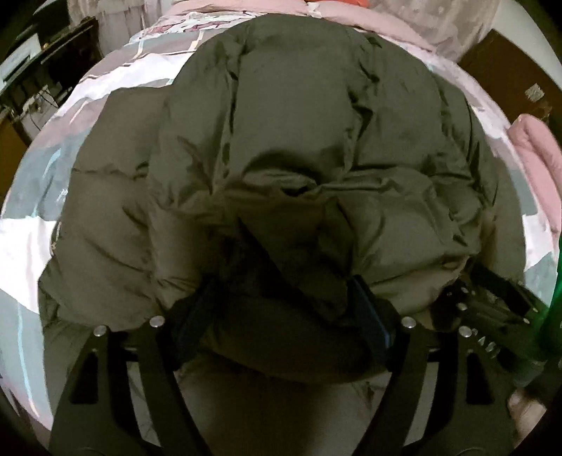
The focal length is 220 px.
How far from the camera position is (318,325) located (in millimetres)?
96

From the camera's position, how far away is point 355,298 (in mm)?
91

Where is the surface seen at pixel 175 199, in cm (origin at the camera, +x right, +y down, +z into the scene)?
(-5.3, -1.2, 9.8)

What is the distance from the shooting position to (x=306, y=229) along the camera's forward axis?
0.323 feet

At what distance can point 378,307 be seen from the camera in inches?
3.05

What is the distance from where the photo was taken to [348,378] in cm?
8.6

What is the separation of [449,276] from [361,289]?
66mm

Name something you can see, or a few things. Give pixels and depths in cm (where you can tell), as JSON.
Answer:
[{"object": "olive green puffer jacket", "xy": [299, 147], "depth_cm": 9.6}, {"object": "pink folded blanket", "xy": [541, 150]}]

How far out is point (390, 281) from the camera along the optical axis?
10.2cm

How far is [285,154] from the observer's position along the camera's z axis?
96 millimetres

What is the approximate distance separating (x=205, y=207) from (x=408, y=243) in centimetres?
10.2

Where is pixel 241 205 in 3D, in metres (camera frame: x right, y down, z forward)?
(-0.018, -0.008, 0.097)

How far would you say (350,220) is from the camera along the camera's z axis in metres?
0.10

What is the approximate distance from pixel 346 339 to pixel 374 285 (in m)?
0.03

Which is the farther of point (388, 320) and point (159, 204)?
point (159, 204)

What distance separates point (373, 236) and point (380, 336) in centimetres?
4.5

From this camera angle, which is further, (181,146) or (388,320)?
(181,146)
